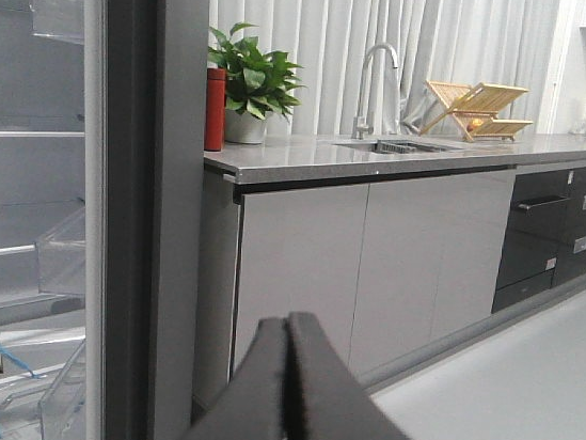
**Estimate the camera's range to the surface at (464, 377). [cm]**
196.8 centimetres

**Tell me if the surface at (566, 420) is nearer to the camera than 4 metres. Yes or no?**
yes

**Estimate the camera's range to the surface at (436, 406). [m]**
1.785 metres

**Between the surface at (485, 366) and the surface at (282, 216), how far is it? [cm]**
124.0 centimetres

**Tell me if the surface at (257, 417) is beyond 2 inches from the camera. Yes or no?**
yes

